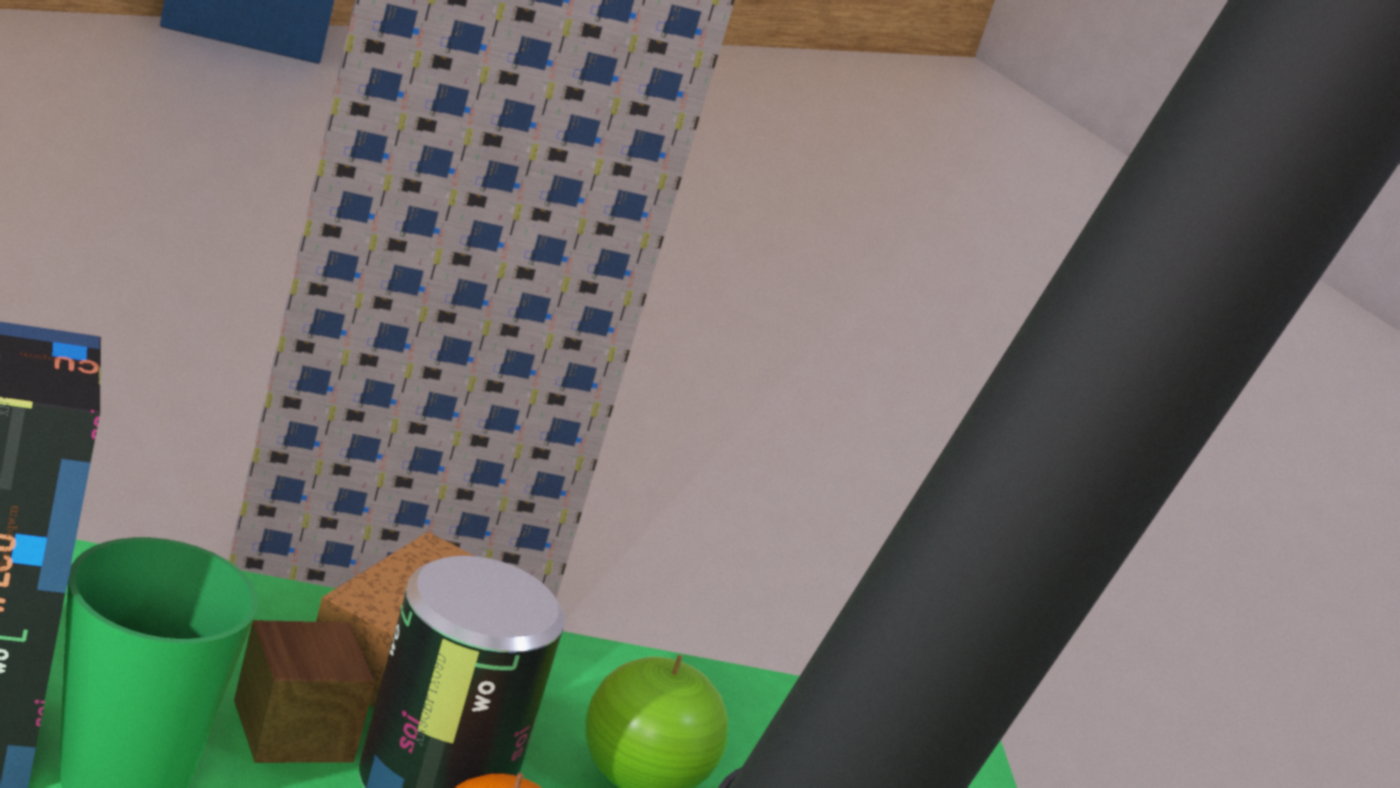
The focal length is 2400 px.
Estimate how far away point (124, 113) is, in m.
3.838
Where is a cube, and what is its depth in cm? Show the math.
Position in the image: (303, 692)
Opposite edges: (302, 762), (306, 621)
Apparent size = √((306 - 302)² + (762 - 621)²) = 141 px
Actual size ≈ 6.6 cm
Depth = focal length × actual size / apparent size = 2400 × 6.6 / 141 = 112.3 cm
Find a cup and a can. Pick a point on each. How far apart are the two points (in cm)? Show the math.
Cup: pixel (140, 680), depth ≈ 101.1 cm
Can: pixel (462, 675), depth ≈ 106.6 cm
Offset in the image plane ≈ 13.0 cm
Depth offset = 106.6 - 101.1 = 5.5 cm
Distance = √(offset in the image plane² + depth offset²) = √(13.0² + 5.5²) = 14.1 cm
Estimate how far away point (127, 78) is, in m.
3.972
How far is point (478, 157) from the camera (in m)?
2.508
